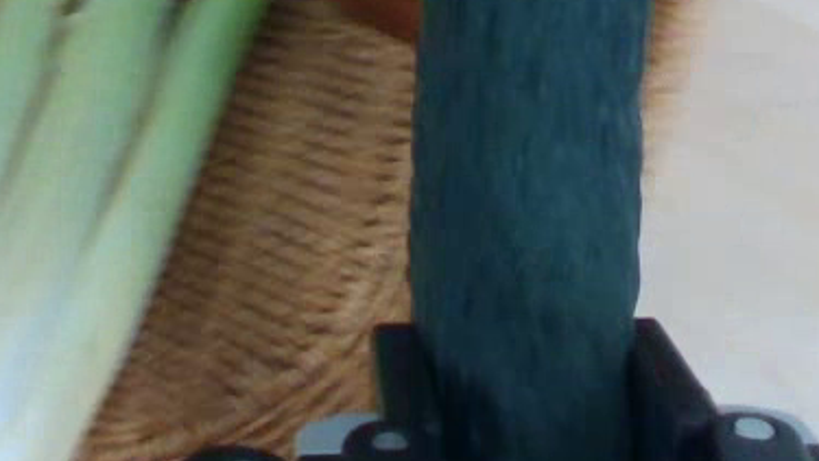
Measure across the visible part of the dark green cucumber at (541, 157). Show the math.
True size ≈ 3.0 cm
Edges: (414, 152), (641, 161)
Apparent size = √((641 − 414)² + (161 − 152)²) = 227 px
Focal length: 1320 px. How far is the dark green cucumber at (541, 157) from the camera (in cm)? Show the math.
Depth = focal length × true size ÷ apparent size = 1320 × 3.0 ÷ 227 = 17.4 cm
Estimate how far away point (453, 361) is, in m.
0.177
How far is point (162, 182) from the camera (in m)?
0.341
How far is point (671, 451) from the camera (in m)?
0.157
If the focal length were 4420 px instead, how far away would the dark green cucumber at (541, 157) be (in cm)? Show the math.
Depth = focal length × true size ÷ apparent size = 4420 × 3.0 ÷ 227 = 58.4 cm
